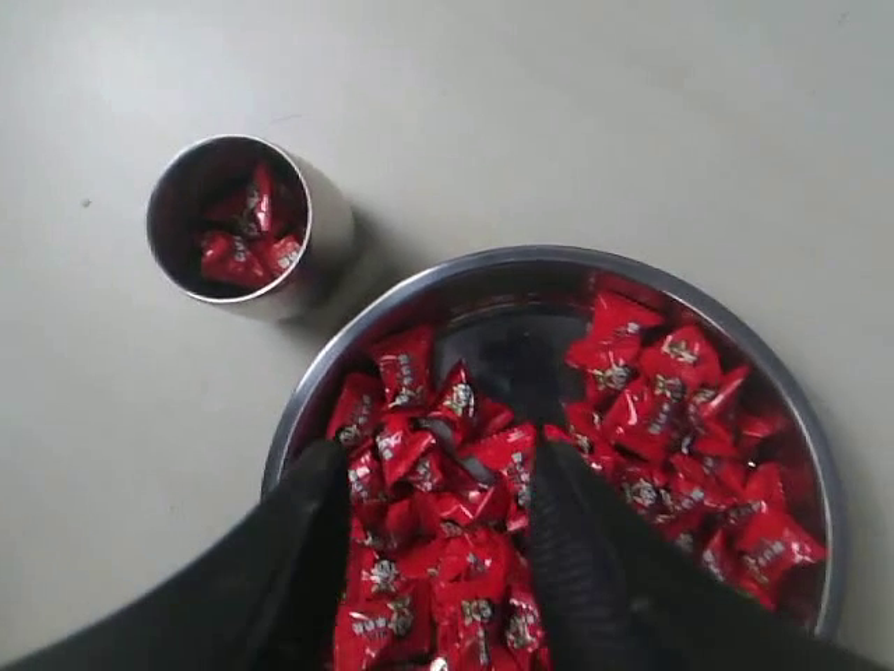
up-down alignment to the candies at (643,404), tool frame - 6.3 cm down
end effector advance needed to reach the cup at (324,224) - 16.5 cm
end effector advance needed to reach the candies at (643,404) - 14.6 cm
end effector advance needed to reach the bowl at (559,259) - 16.9 cm
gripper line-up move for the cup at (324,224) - 4.5 cm to the left, then 0.7 cm up
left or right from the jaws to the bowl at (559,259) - right
